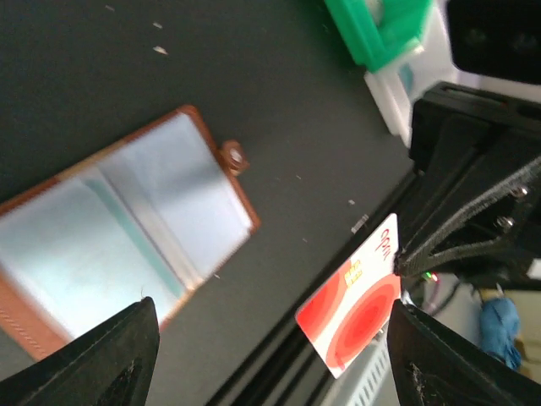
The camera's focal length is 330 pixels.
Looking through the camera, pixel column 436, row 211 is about 5.6 inches away.
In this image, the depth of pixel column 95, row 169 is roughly 7.1 inches.
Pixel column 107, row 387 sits 2.8 inches from the camera.
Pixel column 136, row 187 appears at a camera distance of 7.6 inches.
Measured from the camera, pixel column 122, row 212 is 7.2 inches away.
